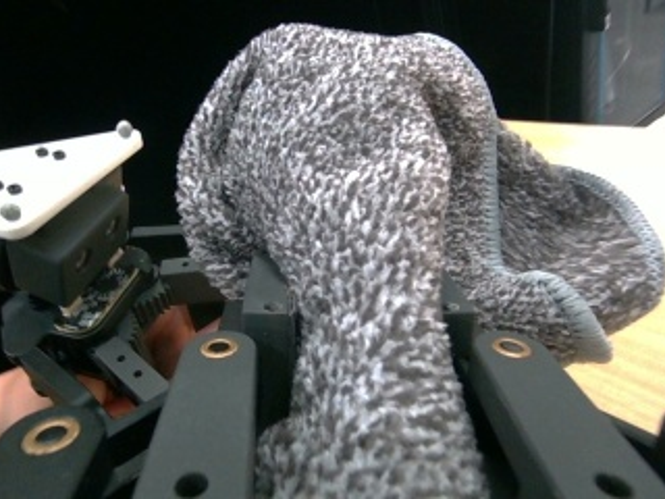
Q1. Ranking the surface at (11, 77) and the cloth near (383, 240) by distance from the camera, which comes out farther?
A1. The surface at (11, 77), it's more distant.

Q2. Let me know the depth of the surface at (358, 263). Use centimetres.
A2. Maybe 7.3 centimetres.

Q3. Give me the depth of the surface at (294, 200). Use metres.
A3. Depth: 0.081 metres.

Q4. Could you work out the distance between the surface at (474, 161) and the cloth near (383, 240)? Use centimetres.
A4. approx 4.6 centimetres

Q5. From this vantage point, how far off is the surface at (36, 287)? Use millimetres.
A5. Roughly 146 millimetres from the viewpoint.

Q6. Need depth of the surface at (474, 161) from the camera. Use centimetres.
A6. 10.7 centimetres, roughly.

